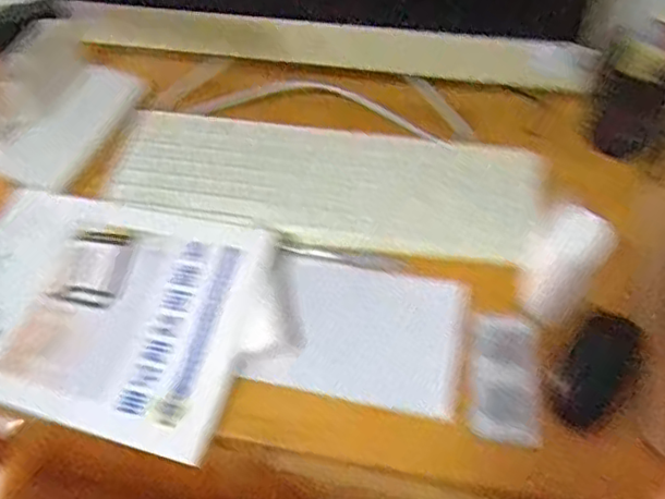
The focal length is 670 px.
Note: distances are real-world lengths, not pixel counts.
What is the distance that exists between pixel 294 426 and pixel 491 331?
0.598 feet

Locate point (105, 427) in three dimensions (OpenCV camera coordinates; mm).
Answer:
(-185, 145, 540)

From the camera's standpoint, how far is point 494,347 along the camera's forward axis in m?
0.561

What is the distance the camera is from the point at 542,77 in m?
0.655

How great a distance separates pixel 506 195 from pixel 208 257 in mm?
280

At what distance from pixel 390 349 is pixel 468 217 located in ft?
0.477

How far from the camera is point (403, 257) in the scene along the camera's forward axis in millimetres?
604

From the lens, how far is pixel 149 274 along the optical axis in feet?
1.973

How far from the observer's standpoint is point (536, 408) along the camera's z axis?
0.542 metres

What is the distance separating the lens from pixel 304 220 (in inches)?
24.16

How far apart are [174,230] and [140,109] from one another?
17.2cm

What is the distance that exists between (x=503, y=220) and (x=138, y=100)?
0.399 metres

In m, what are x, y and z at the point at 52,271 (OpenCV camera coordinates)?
(-0.260, 0.021, 0.617)

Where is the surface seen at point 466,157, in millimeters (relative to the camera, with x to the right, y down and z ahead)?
(130, -90, 648)

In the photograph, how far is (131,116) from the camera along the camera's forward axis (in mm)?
711

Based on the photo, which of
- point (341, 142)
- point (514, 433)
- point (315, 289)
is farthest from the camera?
point (341, 142)

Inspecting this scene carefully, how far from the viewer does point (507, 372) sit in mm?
553

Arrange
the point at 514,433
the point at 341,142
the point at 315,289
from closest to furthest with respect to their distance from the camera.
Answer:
1. the point at 514,433
2. the point at 315,289
3. the point at 341,142

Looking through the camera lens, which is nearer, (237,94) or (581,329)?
(581,329)

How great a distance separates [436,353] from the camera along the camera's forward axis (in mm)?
558

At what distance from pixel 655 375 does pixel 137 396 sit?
419 millimetres

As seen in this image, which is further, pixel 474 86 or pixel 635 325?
pixel 474 86

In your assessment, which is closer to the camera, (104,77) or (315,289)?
(315,289)
